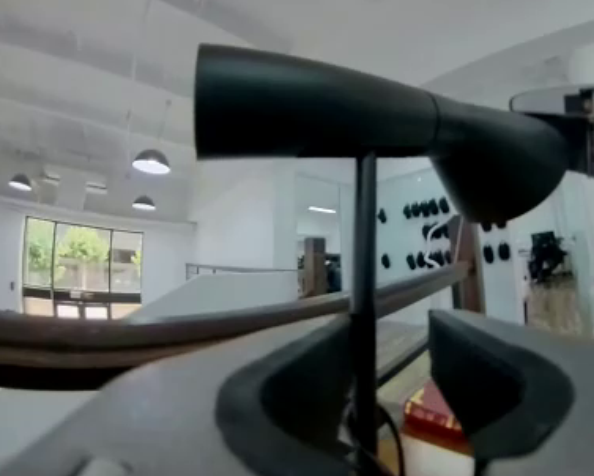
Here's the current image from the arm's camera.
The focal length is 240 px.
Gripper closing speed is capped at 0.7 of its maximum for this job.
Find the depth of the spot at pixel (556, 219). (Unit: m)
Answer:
Around 3.63 m.
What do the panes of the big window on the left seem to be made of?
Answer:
Clear glass
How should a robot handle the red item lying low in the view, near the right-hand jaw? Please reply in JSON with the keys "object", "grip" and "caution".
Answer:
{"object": "red item with yellowish markings", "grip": "close gently on opposite sides", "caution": "avoid snagging the dark cable nearby"}
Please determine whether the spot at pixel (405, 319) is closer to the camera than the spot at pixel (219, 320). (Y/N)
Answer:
N
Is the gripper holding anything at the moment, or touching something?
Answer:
A thin black upright post stands between the open jaws, but it isn't clear whether they are touching it.
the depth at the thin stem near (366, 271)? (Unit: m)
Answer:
The camera is 0.10 m from the thin stem near (366, 271).
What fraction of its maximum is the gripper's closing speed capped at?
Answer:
0.7 of maximum
